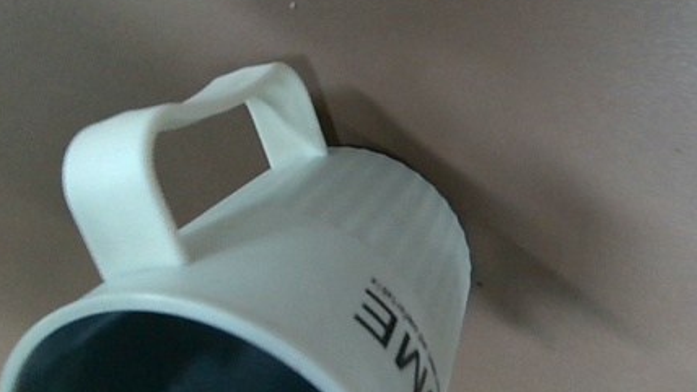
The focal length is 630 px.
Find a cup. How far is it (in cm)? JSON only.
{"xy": [305, 301], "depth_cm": 10.8}
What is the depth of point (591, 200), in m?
0.176
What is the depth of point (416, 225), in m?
0.158
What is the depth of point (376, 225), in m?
0.144
